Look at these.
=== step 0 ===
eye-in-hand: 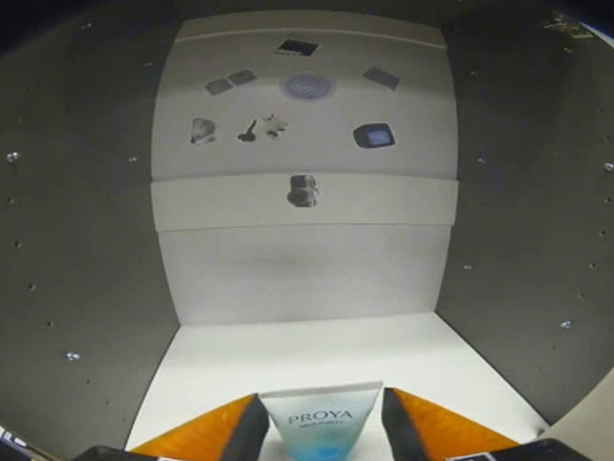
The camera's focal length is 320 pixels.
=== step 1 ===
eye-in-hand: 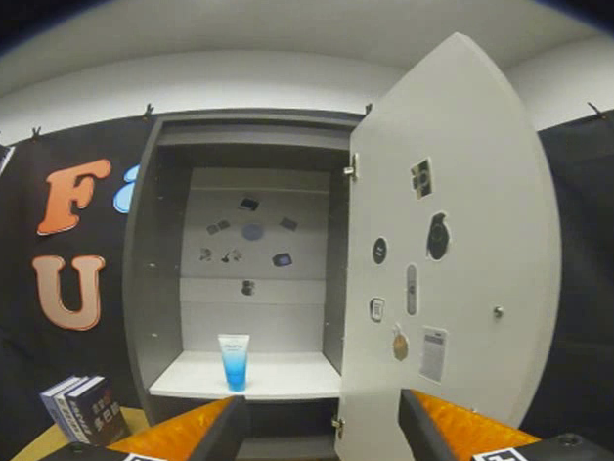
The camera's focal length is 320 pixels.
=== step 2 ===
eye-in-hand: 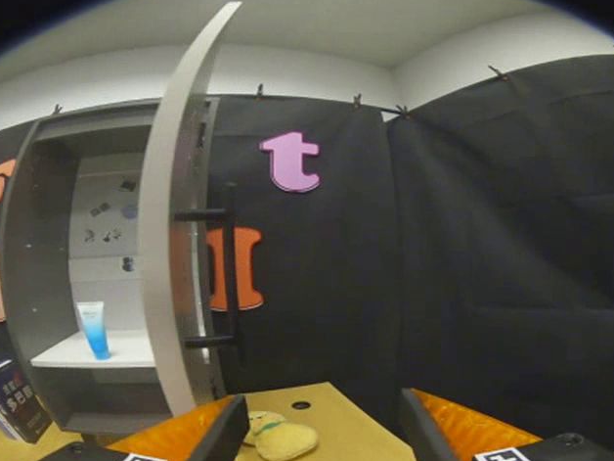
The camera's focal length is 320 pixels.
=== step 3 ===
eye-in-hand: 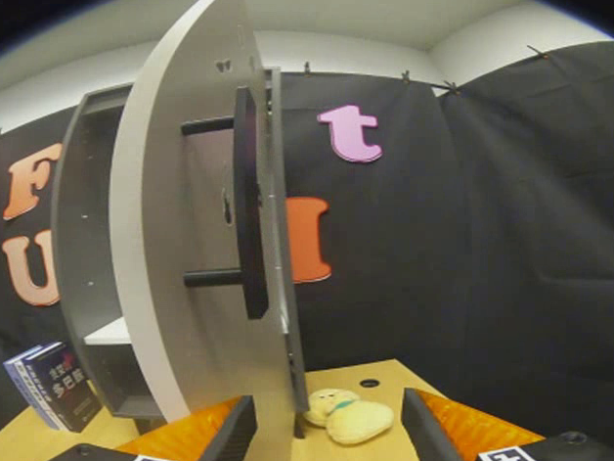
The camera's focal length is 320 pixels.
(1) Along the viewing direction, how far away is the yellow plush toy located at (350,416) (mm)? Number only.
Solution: 523
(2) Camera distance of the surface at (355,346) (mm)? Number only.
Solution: 983
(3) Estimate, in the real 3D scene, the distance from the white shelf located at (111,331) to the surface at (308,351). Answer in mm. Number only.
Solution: 662
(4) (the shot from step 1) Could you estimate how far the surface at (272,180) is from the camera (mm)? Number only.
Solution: 869
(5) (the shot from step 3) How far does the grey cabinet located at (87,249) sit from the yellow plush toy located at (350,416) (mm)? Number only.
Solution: 656
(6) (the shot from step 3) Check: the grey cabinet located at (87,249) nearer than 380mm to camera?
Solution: No
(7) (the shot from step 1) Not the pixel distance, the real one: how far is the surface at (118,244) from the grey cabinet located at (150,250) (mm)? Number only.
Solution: 404
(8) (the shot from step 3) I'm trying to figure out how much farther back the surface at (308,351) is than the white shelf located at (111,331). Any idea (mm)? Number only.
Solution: 478
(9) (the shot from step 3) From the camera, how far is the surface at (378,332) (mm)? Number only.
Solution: 986
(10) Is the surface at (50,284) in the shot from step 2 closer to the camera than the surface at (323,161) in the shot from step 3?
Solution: Yes
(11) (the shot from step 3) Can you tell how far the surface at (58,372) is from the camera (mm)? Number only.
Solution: 499
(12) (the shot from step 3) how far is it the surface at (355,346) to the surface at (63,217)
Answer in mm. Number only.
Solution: 934
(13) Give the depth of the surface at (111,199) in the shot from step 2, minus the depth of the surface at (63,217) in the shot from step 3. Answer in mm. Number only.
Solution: 306
